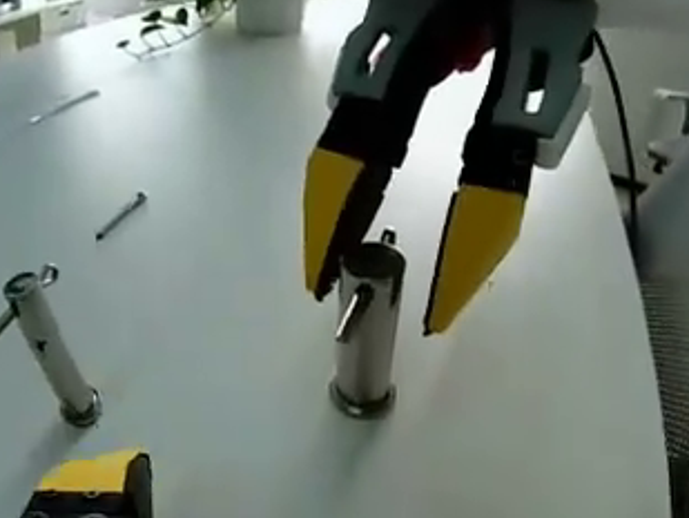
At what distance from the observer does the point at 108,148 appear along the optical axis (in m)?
0.36

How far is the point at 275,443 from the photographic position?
15.9cm

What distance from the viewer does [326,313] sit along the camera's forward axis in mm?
215

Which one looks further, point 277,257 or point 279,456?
point 277,257

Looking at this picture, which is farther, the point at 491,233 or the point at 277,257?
the point at 277,257

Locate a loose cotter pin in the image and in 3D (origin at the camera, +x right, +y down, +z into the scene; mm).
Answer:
(119, 215), at (-142, -26, 272)

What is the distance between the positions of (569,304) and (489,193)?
0.401ft

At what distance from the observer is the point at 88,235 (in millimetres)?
258

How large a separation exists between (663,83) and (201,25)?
218.0cm

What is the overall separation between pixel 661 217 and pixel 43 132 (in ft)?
1.81

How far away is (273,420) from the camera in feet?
0.55

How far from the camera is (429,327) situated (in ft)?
0.46

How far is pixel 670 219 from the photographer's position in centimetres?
27.0

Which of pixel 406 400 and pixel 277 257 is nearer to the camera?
pixel 406 400

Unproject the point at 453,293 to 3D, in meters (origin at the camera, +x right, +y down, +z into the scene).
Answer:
(0.033, 0.010, 0.138)

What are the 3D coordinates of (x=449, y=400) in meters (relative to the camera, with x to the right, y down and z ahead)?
(0.040, 0.056, 0.177)

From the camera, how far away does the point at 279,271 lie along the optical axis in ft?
0.79

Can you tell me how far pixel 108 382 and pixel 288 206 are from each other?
0.16 meters
